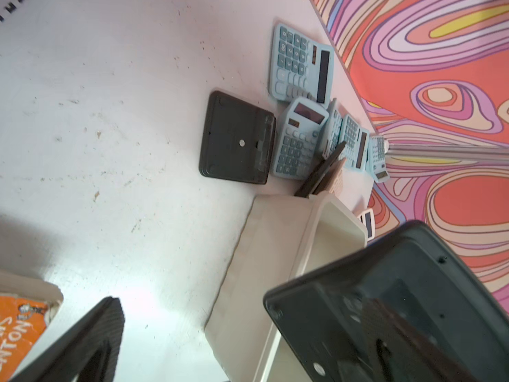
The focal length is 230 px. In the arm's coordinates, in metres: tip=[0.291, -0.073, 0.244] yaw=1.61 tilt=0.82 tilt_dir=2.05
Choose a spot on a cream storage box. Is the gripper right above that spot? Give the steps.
Cream storage box: pixel (272, 236)
Spot straight below the gripper: (109, 206)
Gap right in the image ≈ 0.191 m
Gap up in the image ≈ -0.064 m
Image right, in the arm's axes = (cos(yaw), sin(yaw)) = (cos(1.61), sin(1.61)) = (-0.039, 0.999)
Image up, in the arm's axes = (-sin(yaw), cos(yaw)) = (-0.999, -0.039)
Move = gap right * image right + gap up * image up = 0.191 * (-0.039, 0.999) + (-0.064) * (-0.999, -0.039) = (0.056, 0.193) m
Target = tip + move = (0.291, -0.073) + (0.056, 0.193) = (0.347, 0.120) m
Length of the move = sqrt(0.056^2 + 0.193^2) = 0.201 m
Lined up (within 0.02 m)? 0.201 >= 0.02, so no
